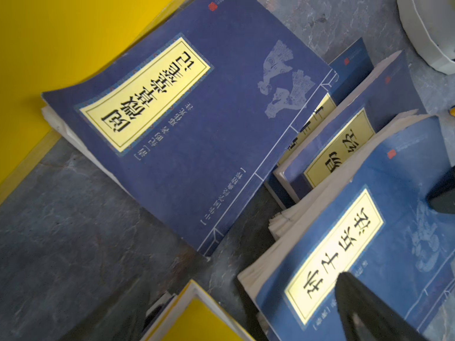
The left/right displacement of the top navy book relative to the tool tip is three centimetres left.
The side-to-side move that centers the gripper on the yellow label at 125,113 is seven centimetres left.
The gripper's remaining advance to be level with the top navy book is nine centimetres.
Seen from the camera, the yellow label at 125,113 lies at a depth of thirteen centimetres.
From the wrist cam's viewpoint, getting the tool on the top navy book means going up.
